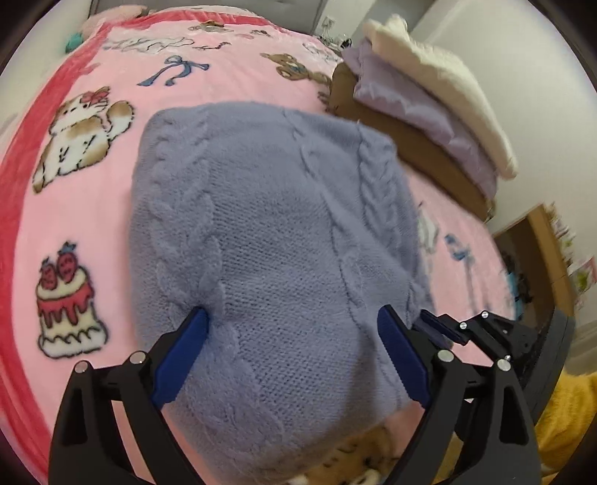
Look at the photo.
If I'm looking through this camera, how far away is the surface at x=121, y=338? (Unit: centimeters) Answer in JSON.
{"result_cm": 14.4}

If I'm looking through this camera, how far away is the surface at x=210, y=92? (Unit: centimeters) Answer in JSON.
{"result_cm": 32.1}

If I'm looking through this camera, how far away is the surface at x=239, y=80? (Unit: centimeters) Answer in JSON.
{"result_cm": 37.4}

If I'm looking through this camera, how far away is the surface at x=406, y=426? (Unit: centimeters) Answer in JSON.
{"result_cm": 19.6}

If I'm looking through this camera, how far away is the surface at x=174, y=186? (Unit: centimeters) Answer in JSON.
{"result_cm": 12.3}

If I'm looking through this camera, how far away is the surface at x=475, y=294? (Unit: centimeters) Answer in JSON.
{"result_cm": 37.5}

